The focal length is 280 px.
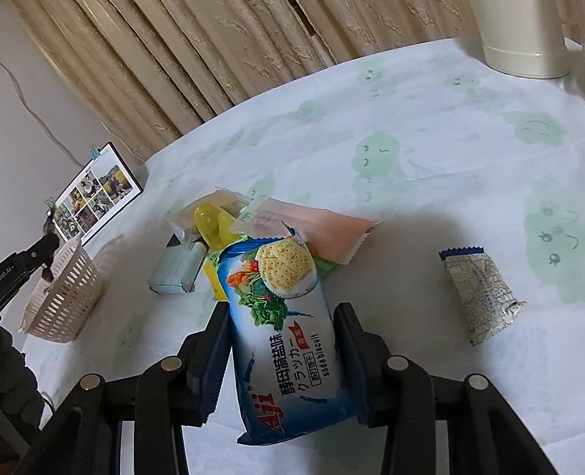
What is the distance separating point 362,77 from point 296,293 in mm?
376

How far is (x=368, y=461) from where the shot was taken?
0.287ft

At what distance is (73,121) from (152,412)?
1.454m

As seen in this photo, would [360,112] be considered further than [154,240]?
No

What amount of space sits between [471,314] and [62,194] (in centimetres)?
78.4

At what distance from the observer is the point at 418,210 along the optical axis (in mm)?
166

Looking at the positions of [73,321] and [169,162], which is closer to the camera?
[73,321]

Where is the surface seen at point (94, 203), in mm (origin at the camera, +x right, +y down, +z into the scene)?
(-466, -81, 545)

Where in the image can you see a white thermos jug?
[510,3]

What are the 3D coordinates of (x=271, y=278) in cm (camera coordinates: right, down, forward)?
(-0.8, 1.6, 11.1)

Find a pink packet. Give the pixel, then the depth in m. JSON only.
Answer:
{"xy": [312, 220], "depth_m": 0.180}

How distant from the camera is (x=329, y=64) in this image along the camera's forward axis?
0.749 metres

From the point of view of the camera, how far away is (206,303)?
205 millimetres

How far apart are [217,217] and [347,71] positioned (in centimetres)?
31.2

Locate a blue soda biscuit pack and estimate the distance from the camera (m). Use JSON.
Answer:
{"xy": [285, 315], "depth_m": 0.102}

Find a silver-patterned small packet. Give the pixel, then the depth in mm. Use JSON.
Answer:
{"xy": [481, 288], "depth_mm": 101}

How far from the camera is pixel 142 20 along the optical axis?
0.651m

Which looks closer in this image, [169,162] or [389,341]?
[389,341]

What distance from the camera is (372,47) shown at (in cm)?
61.9

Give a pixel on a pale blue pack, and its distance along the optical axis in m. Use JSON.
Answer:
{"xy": [174, 270], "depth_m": 0.234}

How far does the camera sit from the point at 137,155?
118.9 centimetres

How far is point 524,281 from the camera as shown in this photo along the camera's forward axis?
0.102 m

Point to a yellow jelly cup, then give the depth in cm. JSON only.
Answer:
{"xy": [211, 220], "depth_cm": 22.9}
